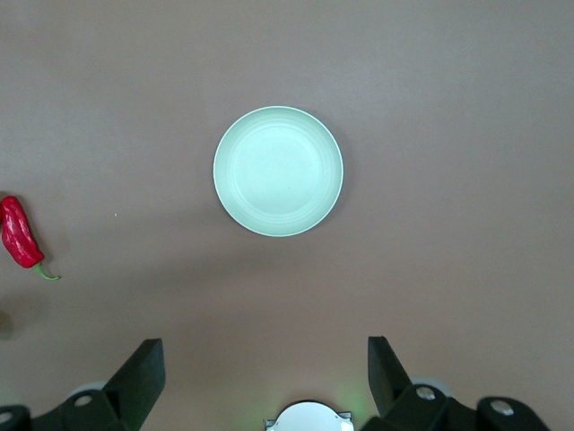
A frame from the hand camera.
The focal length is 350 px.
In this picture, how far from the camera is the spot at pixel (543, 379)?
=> 68.4 centimetres
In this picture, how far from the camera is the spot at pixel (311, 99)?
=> 59.0 centimetres
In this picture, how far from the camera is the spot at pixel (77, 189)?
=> 63.6 centimetres
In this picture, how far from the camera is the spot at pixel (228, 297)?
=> 67.1 centimetres
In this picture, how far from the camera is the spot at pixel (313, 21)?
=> 56.5 centimetres
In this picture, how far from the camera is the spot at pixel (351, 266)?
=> 64.9 centimetres
